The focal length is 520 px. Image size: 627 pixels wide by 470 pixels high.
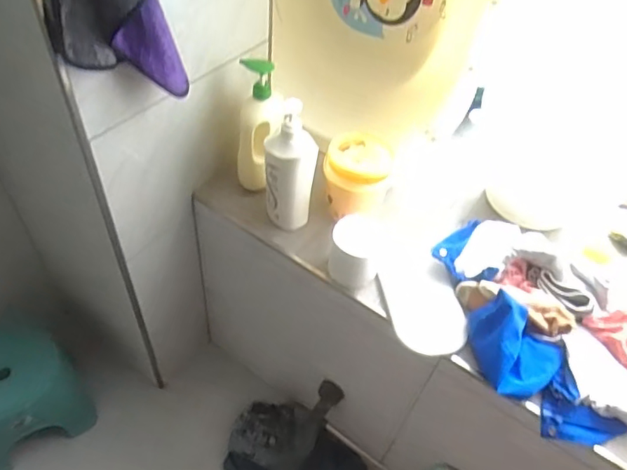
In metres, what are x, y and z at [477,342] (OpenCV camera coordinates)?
(0.281, 0.184, 0.880)

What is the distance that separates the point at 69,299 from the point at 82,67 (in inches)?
38.79

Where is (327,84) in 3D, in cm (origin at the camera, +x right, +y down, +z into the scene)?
(3.4, -37.4, 128.5)

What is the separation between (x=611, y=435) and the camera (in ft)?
2.679

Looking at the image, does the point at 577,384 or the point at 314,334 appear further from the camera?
the point at 314,334

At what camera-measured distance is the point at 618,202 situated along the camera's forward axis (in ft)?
3.655

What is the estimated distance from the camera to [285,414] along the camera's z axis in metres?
1.426

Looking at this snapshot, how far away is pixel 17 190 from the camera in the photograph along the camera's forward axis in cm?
129.9

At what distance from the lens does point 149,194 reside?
0.999 metres

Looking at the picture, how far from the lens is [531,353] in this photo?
2.837 feet

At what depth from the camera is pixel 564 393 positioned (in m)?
0.831

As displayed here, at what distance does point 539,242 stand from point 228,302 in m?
0.816

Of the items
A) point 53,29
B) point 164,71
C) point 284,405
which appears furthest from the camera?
point 284,405

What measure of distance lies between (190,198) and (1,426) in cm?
75.4

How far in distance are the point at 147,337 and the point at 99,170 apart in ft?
1.994

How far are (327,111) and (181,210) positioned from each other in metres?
0.453

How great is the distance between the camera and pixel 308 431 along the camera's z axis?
1.374 meters

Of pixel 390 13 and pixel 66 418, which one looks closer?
pixel 390 13

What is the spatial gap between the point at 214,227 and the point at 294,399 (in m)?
0.573

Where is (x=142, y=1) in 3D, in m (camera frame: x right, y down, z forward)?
(-0.218, -0.299, 0.660)

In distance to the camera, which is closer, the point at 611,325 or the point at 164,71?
the point at 164,71

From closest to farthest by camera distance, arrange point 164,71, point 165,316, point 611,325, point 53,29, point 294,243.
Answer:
point 53,29
point 164,71
point 611,325
point 294,243
point 165,316

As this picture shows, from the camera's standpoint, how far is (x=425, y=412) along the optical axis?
1.222 m
